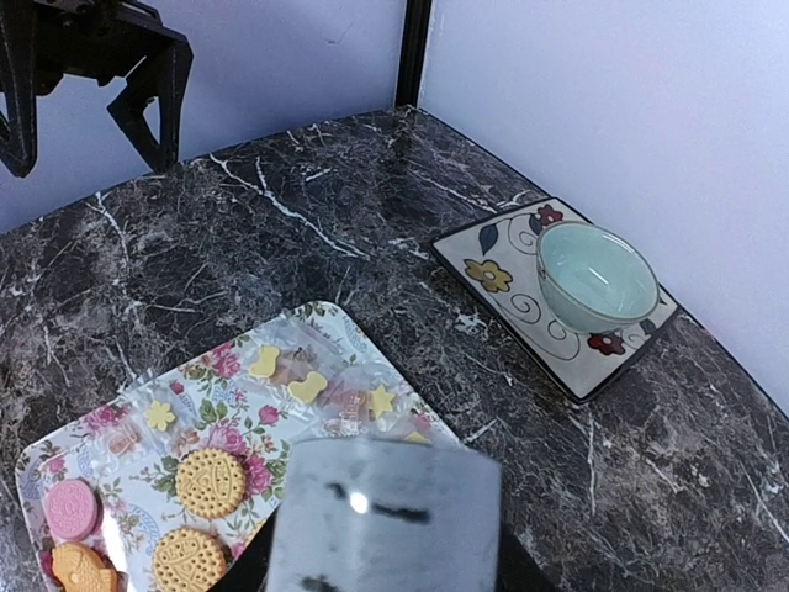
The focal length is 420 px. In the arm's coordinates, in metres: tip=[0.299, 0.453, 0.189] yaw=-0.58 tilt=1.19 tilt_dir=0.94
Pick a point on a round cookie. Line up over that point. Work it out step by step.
Round cookie: at (210, 480)
Spot straight below the gripper: (351, 573)
Offset right in the image ≈ -0.094 m
Offset up in the image ≈ 0.050 m
Image right, in the arm's axes = (cos(yaw), sin(yaw)) = (cos(-0.58), sin(-0.58)) = (0.836, -0.548)
Image up, in the arm's axes = (-sin(yaw), cos(yaw)) = (0.548, 0.836)
Move = offset right × image right + offset up × image up = -0.094 × (0.836, -0.548) + 0.050 × (0.548, 0.836) = (-0.051, 0.093) m
Goal = tip + move = (0.299, 0.453) + (-0.051, 0.093) = (0.248, 0.546) m
Length of the move = √((-0.051)² + 0.093²) = 0.106 m
Lined up before the move (within 0.02 m)? 0.106 ≥ 0.02, so no
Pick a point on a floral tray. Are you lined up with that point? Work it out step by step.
Floral tray: at (242, 422)
Spot straight below the gripper: (351, 573)
Offset right in the image ≈ -0.082 m
Offset up in the image ≈ 0.099 m
Image right, in the arm's axes = (cos(yaw), sin(yaw)) = (cos(-0.58), sin(-0.58)) = (0.836, -0.548)
Image up, in the arm's axes = (-sin(yaw), cos(yaw)) = (0.548, 0.836)
Move = offset right × image right + offset up × image up = -0.082 × (0.836, -0.548) + 0.099 × (0.548, 0.836) = (-0.014, 0.128) m
Goal = tip + move = (0.299, 0.453) + (-0.014, 0.128) = (0.285, 0.581) m
Length of the move = √((-0.014)² + 0.128²) = 0.129 m
Lined up (within 0.02 m)? 0.129 ≥ 0.02, so no
